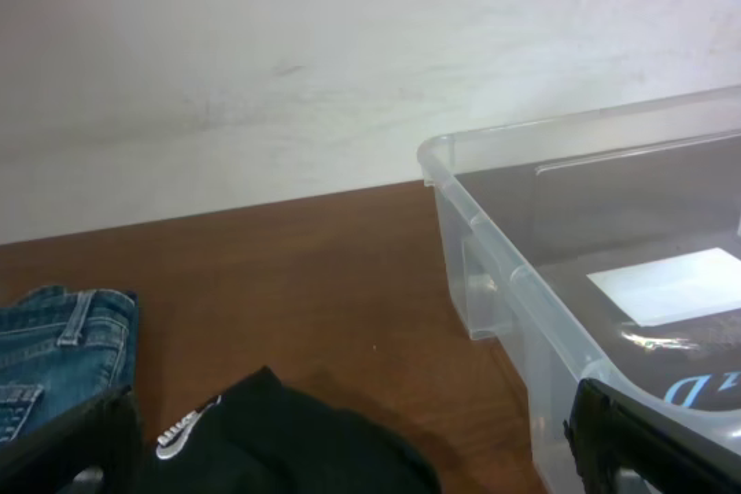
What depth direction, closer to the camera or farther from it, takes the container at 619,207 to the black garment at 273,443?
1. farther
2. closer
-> 2
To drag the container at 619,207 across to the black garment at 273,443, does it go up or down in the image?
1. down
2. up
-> 1
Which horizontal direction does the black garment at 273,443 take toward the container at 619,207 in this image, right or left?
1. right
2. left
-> 1
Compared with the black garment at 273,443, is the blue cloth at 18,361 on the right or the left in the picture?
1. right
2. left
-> 2
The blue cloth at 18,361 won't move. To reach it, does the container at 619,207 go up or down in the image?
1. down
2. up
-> 1
